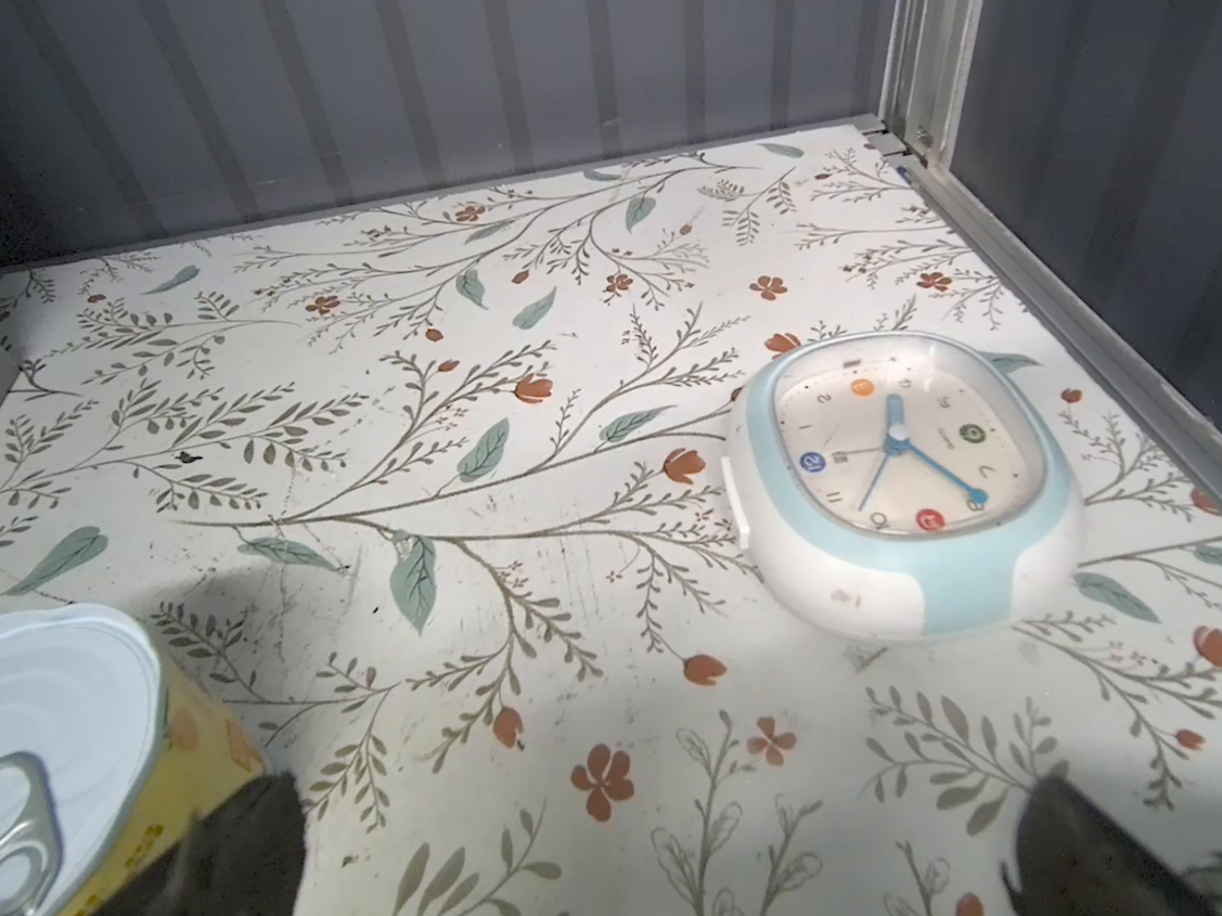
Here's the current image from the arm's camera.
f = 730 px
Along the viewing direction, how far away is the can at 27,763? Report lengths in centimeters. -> 14.5
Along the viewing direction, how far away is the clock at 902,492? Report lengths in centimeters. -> 21.6
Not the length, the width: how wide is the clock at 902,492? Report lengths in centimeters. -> 9.6
